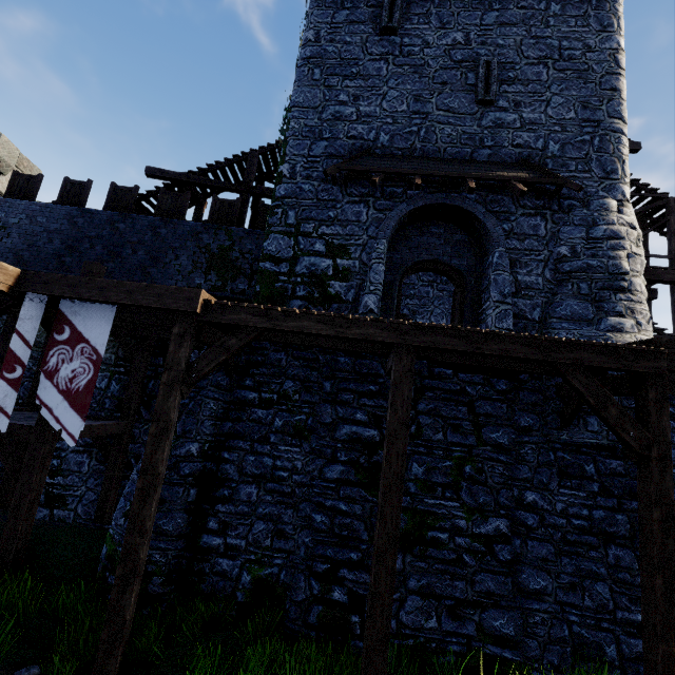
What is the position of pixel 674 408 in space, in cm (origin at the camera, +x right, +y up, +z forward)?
(720, -152, 721)

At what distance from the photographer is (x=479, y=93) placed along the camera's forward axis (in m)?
9.80

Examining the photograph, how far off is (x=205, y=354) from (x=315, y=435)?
3.18m

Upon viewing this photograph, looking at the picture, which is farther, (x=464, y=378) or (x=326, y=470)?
(x=464, y=378)

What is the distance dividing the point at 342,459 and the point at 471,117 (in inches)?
398

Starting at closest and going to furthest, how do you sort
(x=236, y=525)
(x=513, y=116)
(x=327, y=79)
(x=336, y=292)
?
(x=236, y=525) → (x=336, y=292) → (x=513, y=116) → (x=327, y=79)

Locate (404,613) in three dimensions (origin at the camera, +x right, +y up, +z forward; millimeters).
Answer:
(1263, -5200, 6363)

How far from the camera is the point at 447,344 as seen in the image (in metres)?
5.67

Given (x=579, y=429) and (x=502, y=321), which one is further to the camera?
(x=502, y=321)

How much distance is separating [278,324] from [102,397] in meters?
8.90

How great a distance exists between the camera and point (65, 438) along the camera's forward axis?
6191 mm

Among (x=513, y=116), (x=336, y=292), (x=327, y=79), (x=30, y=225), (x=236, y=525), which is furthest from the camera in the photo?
(x=30, y=225)

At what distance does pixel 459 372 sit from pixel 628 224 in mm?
5959

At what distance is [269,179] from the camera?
1548 cm

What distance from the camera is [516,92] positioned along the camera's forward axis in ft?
32.3

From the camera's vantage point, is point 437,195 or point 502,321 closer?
point 502,321

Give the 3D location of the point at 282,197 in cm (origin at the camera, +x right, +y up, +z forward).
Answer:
(-160, 405, 977)

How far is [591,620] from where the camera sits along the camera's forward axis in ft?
20.3

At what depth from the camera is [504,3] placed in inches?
415

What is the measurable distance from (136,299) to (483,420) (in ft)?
25.0

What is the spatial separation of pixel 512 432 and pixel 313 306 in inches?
222

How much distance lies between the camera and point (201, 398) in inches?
306

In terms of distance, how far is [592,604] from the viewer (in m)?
6.26
